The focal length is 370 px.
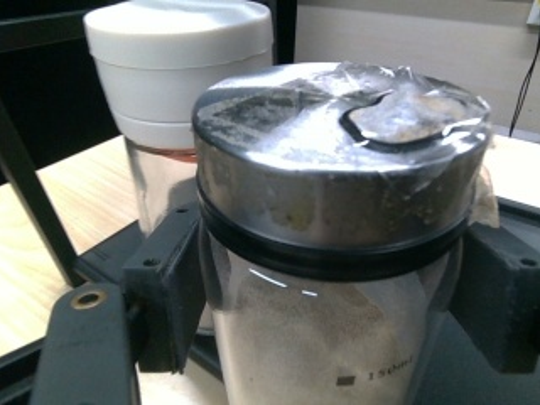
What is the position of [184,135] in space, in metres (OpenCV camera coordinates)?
(-0.026, -0.021, 0.116)

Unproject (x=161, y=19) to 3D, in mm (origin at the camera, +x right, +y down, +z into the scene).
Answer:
(-31, -52, 106)

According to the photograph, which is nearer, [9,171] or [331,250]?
[331,250]

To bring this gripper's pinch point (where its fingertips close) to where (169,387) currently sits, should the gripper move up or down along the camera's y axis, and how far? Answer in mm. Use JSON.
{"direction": "down", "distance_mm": 78}

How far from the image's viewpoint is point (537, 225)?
22.5cm

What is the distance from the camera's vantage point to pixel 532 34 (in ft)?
3.836

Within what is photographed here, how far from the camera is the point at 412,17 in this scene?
137.3 cm

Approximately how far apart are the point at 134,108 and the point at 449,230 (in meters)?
0.094

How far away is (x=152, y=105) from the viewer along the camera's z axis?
0.363 ft

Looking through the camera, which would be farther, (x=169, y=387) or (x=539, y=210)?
(x=539, y=210)

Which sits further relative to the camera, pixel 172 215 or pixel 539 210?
pixel 539 210

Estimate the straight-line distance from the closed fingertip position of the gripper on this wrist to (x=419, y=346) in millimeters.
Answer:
49

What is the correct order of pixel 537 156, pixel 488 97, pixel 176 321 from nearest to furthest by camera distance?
pixel 176 321 → pixel 537 156 → pixel 488 97

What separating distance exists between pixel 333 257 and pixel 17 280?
24.0 cm

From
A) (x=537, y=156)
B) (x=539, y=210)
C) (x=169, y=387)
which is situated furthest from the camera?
(x=537, y=156)

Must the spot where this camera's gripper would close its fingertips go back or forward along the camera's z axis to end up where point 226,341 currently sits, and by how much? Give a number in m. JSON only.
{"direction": "back", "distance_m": 0.035}

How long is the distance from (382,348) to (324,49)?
176.2cm

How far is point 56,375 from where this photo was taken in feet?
0.163

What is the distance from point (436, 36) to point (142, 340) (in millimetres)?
1574

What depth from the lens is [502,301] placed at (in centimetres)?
6.9

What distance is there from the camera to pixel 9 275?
231mm

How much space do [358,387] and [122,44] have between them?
102 mm

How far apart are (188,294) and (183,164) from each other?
0.185 ft

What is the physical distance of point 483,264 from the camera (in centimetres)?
7.3

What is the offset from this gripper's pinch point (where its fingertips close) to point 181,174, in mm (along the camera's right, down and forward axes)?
(-44, -16, 12)

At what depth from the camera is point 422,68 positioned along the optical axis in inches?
56.43

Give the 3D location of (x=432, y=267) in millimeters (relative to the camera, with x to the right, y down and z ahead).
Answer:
(28, 11, 62)
